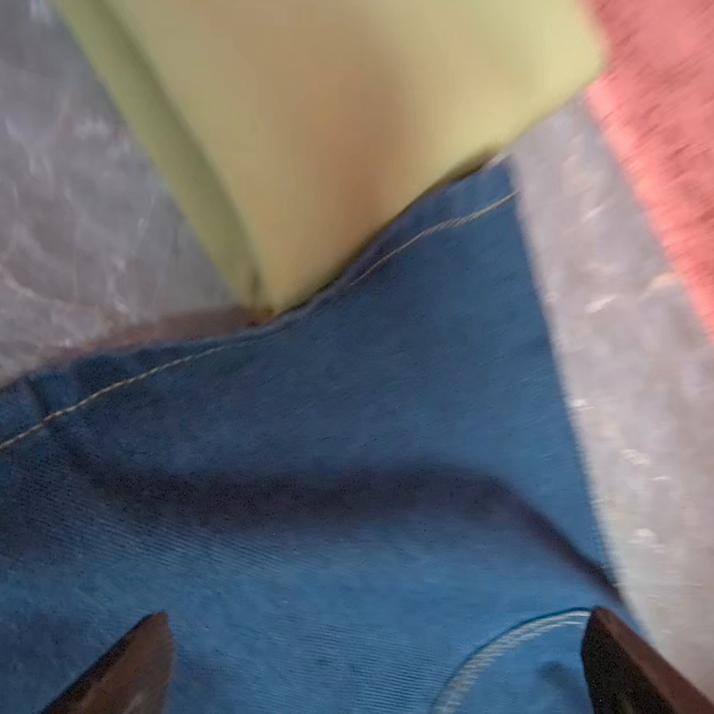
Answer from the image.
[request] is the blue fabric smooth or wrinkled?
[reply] wrinkled
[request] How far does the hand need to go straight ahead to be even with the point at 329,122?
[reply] Around 10.3 cm to go.
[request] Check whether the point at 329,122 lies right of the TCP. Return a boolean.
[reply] False
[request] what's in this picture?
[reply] a blue denim item with pale stitching lies on a grey surface next to a yellow-green piece of fabric, with something red in the top right corner and dark gripper tips at the bottom.
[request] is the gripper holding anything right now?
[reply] doesn't look like it, the jaws are apart
